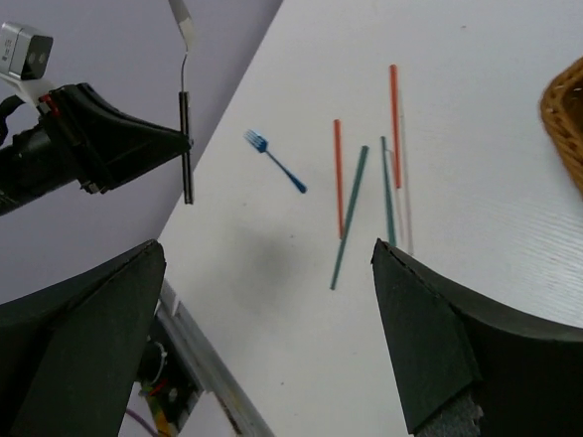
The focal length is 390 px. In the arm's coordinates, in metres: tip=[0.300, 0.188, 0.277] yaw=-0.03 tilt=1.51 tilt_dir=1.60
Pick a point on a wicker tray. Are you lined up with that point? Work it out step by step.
Wicker tray: at (570, 104)
Where the gripper would land if lowered vertically: (507, 363)
Offset right in the picture: about 0.116 m
Offset up in the picture: about 0.168 m
Picture right, in the arm's axes = (cos(yaw), sin(yaw)) = (cos(-0.03), sin(-0.03)) = (1.000, -0.030)
Picture up, in the arm's axes = (-sin(yaw), cos(yaw)) = (0.030, 1.000)
Move = offset right * picture right + offset up * picture up = 0.116 * (1.000, -0.030) + 0.168 * (0.030, 1.000) = (0.121, 0.165) m
Goal = tip + move = (0.300, 0.188) + (0.121, 0.165) = (0.421, 0.353) m
Distance to move = sqrt(0.121^2 + 0.165^2) = 0.205 m
Lined up (within 0.02 m)? 0.205 >= 0.02, so no
